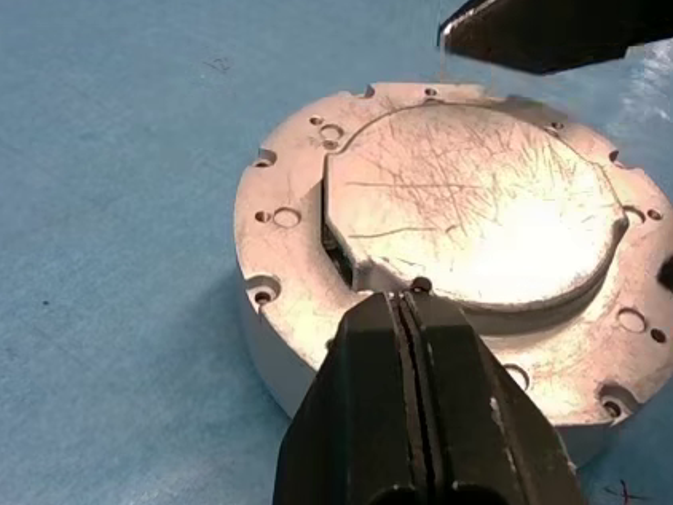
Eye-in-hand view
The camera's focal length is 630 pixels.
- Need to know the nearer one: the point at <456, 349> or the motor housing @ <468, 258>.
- The point at <456, 349>, it seems.
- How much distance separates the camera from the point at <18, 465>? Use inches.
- Somewhere near 4.4 inches.
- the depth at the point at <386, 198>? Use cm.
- 11.8 centimeters, roughly.
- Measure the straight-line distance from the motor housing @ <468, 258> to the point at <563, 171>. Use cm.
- Roughly 3.4 centimeters.
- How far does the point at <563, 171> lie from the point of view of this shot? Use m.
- Estimated at 0.127 meters.
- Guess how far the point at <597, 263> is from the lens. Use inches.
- Depth: 4.4 inches.
